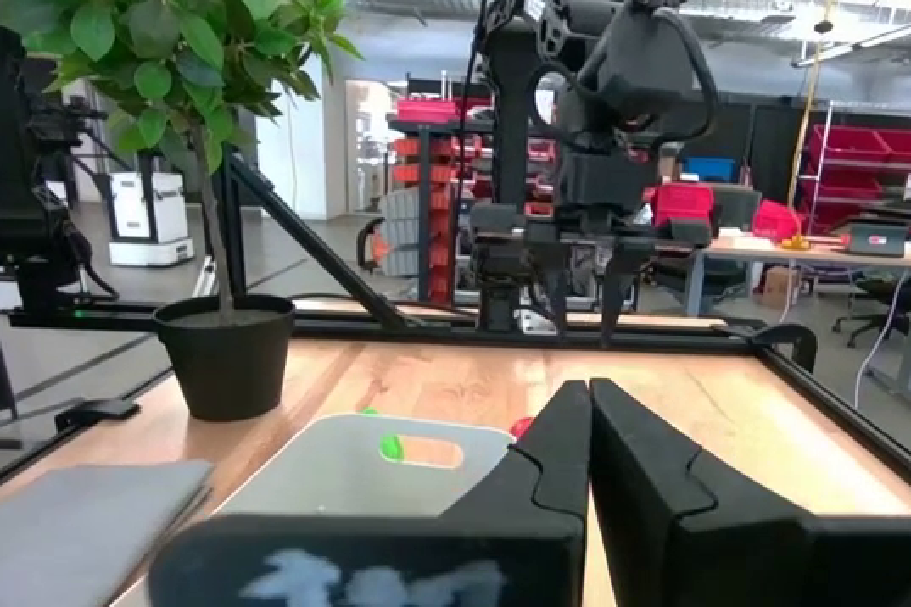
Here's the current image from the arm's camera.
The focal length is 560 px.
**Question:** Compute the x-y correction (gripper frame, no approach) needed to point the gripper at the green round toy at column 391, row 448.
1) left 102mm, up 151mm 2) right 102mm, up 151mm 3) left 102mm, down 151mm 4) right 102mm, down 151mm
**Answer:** 3)

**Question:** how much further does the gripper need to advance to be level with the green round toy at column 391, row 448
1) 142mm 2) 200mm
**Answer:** 2)

